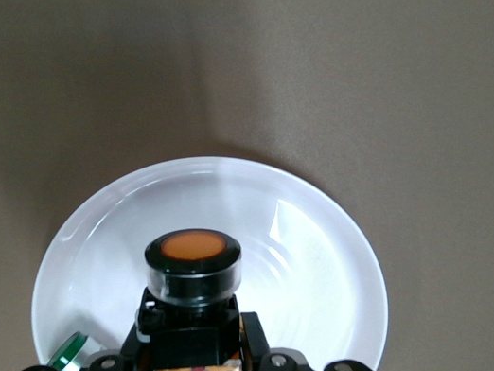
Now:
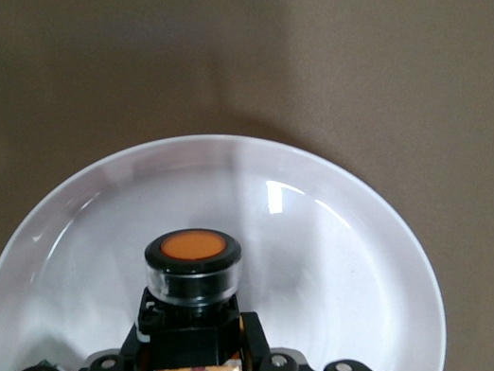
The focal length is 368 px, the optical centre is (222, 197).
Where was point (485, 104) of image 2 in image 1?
[416, 126]
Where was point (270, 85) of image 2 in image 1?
[248, 116]
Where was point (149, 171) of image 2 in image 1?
[156, 185]
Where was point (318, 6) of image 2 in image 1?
[283, 55]
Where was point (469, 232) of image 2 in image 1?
[409, 225]
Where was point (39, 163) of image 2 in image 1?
[69, 180]
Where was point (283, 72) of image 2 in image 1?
[258, 106]
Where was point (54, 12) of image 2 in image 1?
[80, 65]
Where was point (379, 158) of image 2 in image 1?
[335, 170]
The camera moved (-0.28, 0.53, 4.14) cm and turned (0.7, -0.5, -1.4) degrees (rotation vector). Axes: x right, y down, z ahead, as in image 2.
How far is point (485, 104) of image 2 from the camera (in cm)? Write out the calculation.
In image 1: (416, 126)
Lens distortion: small
Without the rotation = (416, 126) rotated by (-0.7, 0.5, 1.4) degrees = (421, 135)
Shift in x = 421 - 485 = -64 px
Pixels from centre = 421 - 222 = 199 px
Depth = (focal length × move right - pixels from centre × move ahead) / shift = (368 × (-0.28) - 199 × 4.14) / (-64) = (-103.04 - 823.86) / (-64) = -926.9 / (-64) = 14.5 cm
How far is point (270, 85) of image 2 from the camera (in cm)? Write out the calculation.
In image 1: (248, 116)
Lens distortion: small
Without the rotation = (248, 116) rotated by (-0.7, 0.5, 1.4) degrees = (253, 121)
Shift in y = 121 - 85 = 36 px
Pixels from centre = 121 - 197 = -76 px
Depth = (focal length × move down - pixels from centre × move ahead) / shift = (368 × 0.53 - (-76) × 4.14) / 36 = (195.04 - (-314.64)) / 36 = 509.68 / 36 = 14.2 cm
